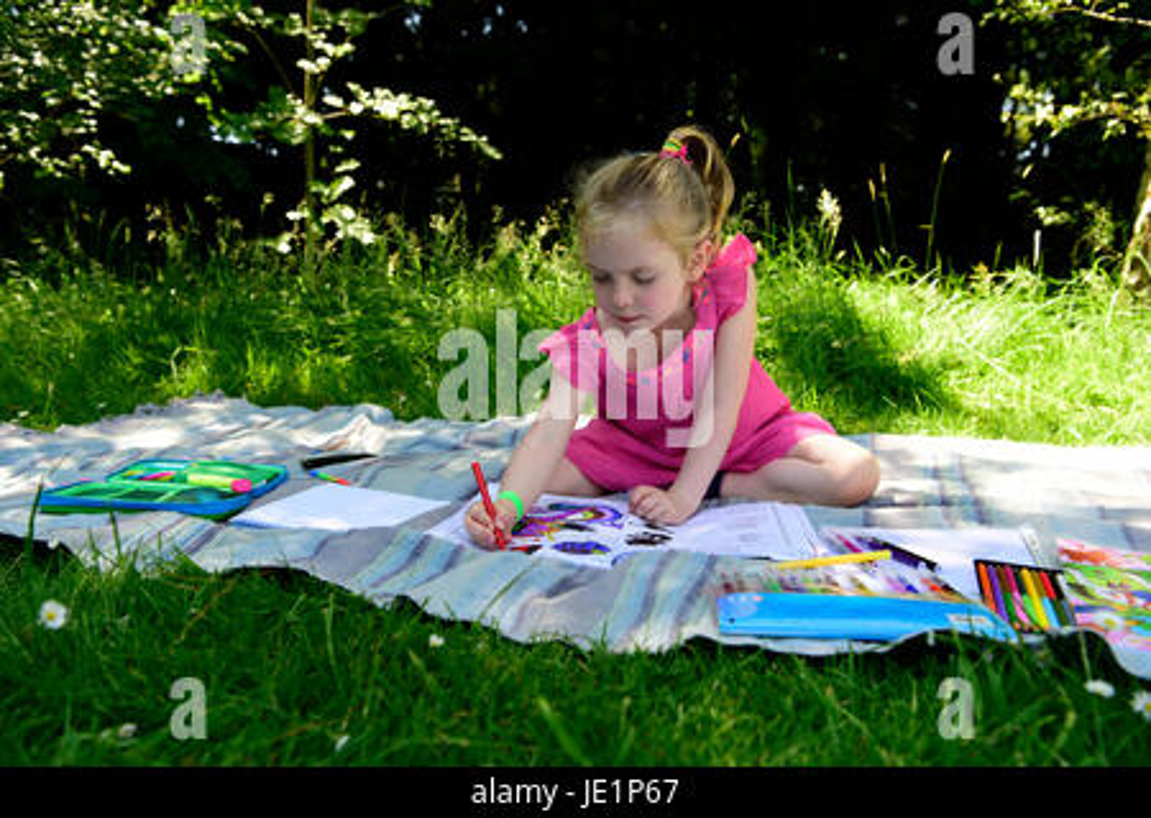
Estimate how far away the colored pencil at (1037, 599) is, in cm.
150.1
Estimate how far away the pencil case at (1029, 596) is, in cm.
151.0
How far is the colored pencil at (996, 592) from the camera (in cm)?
152.0
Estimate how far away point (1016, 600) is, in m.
1.493
